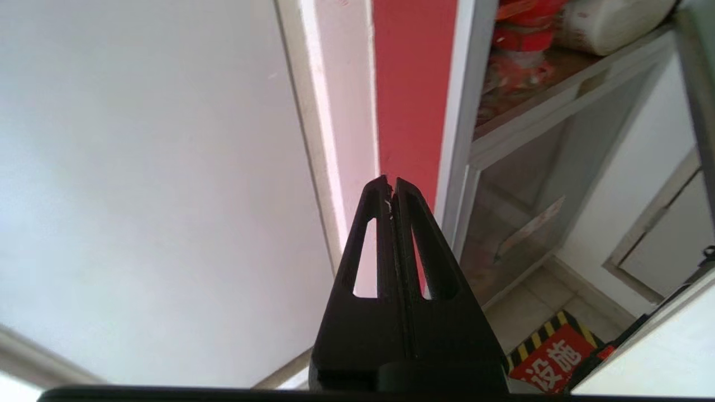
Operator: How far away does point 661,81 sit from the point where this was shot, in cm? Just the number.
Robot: 84.8
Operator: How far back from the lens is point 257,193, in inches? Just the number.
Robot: 24.8
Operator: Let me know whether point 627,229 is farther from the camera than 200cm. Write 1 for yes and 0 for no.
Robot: 0
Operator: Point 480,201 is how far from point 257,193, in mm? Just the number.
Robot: 396
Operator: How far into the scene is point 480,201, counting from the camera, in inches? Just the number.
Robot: 25.9
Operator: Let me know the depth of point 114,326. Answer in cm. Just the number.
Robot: 61.0
